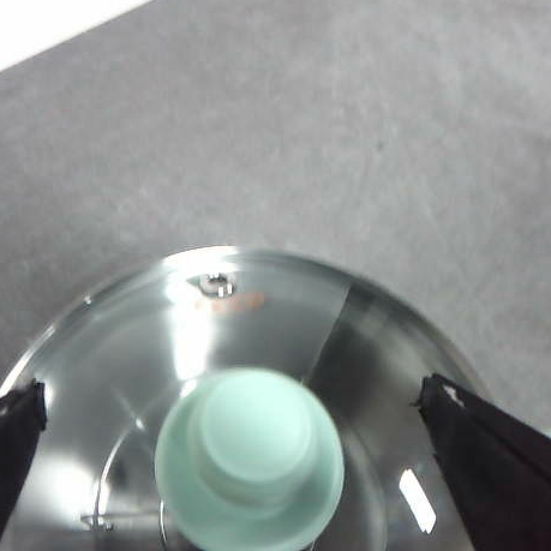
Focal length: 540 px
Operator: Give the two-axis move, ignoring depth, that centers the gripper on the mint-green knob near 251,457. Answer in a sentence.
Robot: In its own frame, the gripper should go toward the mint-green knob near 251,457 by 0.003 m right and 0.014 m down.
